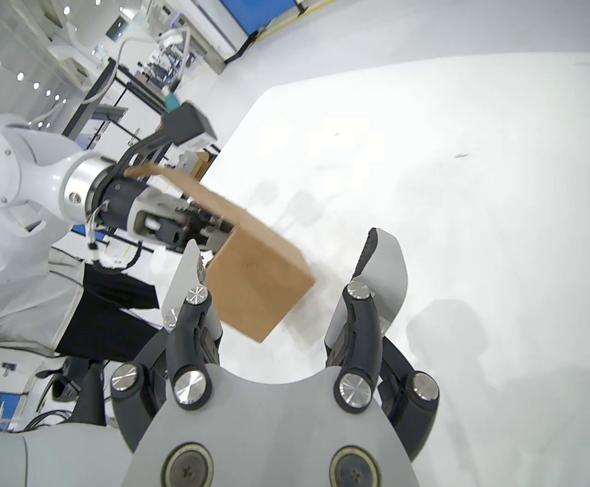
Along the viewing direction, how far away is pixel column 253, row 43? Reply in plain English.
347.2cm, roughly.
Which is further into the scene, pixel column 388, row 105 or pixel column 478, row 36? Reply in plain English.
That would be pixel column 478, row 36.
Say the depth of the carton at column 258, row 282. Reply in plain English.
Maybe 18.9cm.
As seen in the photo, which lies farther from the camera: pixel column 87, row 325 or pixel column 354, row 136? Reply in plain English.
It would be pixel column 87, row 325.
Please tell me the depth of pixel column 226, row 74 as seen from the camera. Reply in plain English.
383.0cm from the camera.
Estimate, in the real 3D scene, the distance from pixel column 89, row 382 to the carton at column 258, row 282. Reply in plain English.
The distance is about 158.7cm.
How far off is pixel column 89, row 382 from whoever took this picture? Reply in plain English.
118.0cm from the camera.
